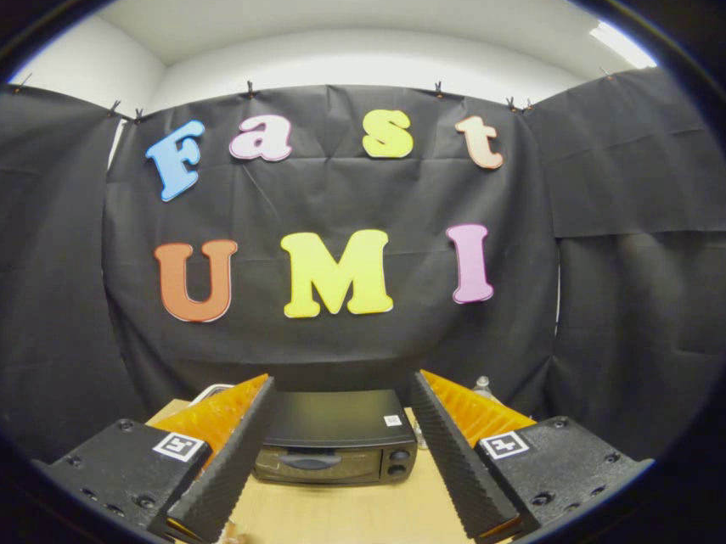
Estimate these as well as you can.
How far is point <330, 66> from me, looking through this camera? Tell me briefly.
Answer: Estimated at 89.2 centimeters.
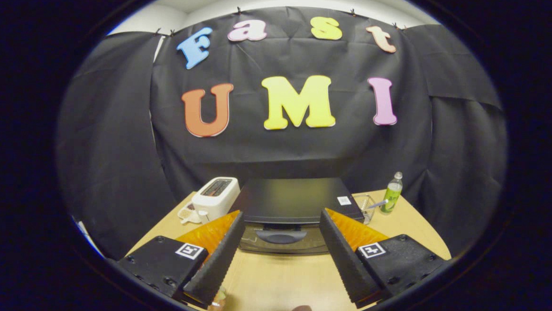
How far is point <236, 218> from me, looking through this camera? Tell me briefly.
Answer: Estimated at 12.8 centimeters.
